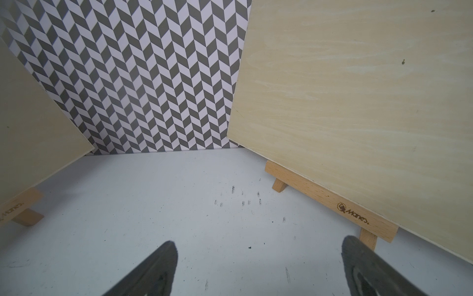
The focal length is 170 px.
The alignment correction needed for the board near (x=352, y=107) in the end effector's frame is 13 centimetres right and 4 centimetres up.
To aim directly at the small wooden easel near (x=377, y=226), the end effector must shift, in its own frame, down.
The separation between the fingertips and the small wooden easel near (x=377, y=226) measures 19 centimetres.
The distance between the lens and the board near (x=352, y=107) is 21 centimetres.
